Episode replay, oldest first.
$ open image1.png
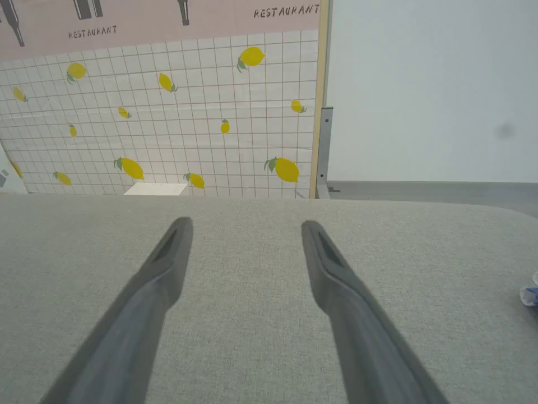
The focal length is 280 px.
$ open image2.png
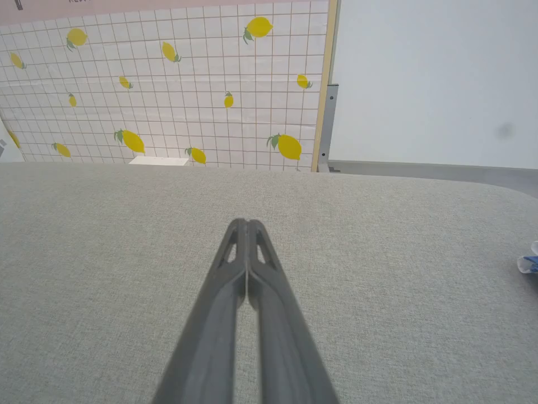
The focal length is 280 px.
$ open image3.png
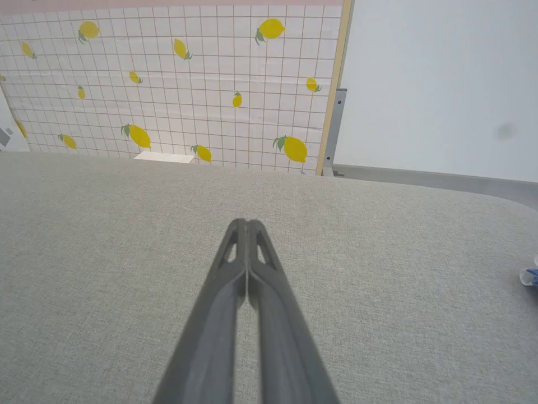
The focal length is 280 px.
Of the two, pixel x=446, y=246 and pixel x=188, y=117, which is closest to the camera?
pixel x=446, y=246
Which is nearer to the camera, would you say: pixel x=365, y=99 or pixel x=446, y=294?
pixel x=446, y=294
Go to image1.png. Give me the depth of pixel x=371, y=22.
88.5 centimeters
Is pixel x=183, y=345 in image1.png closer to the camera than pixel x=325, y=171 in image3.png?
yes
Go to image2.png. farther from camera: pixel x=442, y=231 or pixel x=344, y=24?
pixel x=344, y=24
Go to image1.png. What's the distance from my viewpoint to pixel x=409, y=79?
95.8 centimeters
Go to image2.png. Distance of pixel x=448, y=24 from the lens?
88.7 centimeters
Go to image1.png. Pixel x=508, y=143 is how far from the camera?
103.7 centimeters
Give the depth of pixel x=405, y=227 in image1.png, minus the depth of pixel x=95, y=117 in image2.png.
-56.4 centimeters
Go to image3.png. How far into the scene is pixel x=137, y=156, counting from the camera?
101.0 centimeters
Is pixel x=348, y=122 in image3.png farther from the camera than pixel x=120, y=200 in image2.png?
yes
